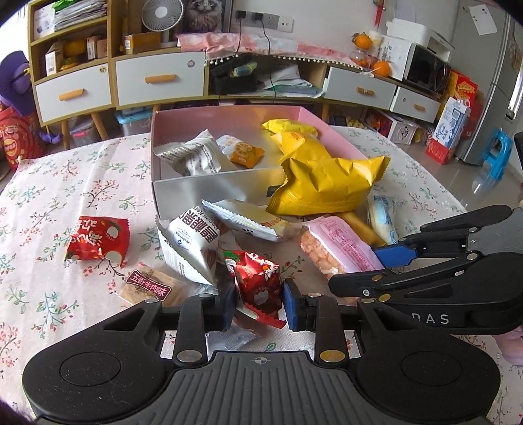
Query: Between the claim that the brown-labelled biscuit is further left than the red snack packet at (258, 284) and the claim that the red snack packet at (258, 284) is further left than the brown-labelled biscuit, which is correct, the first claim or the second claim?
[A] the second claim
[B] the first claim
Result: [B]
Query: Where should a text box go to avoid covering the brown-labelled biscuit, right or left?
[A] right
[B] left
Result: [A]
